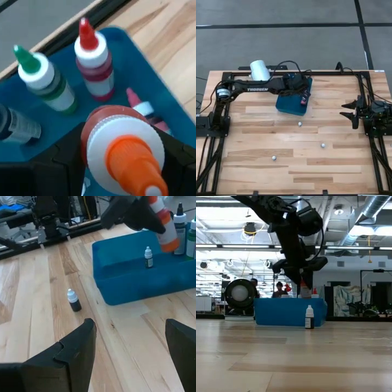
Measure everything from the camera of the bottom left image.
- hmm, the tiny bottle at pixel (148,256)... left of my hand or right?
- Right.
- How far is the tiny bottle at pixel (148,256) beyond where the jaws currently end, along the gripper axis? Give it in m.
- Around 0.326 meters.
